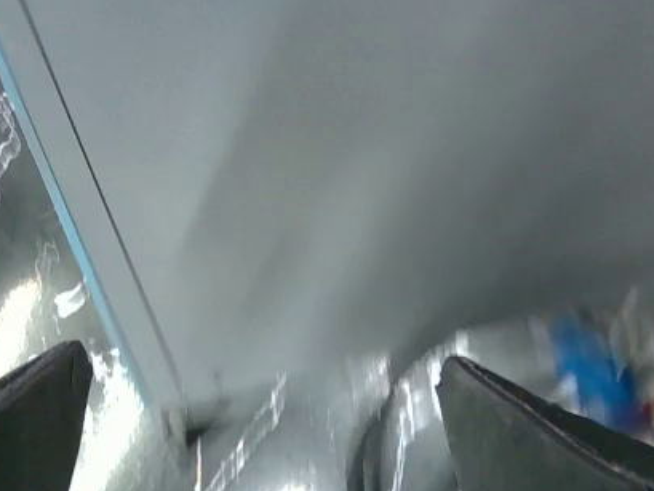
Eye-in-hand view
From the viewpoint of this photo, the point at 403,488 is 23.6 centimeters away.
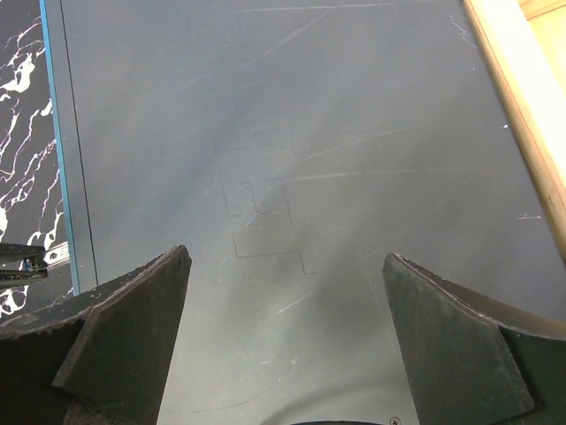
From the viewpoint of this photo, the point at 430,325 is 10.0 centimeters away.
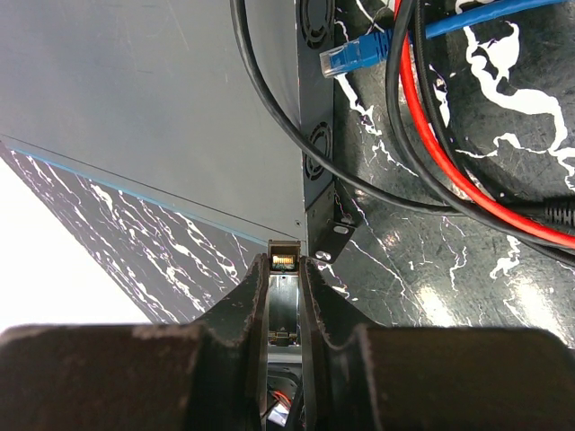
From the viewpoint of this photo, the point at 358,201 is 25.8 centimeters away.
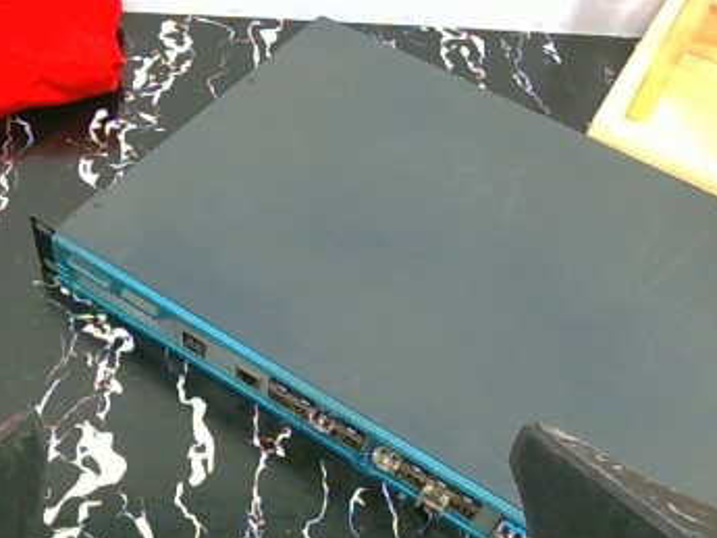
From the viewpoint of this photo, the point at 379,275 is 45.8 centimeters away.
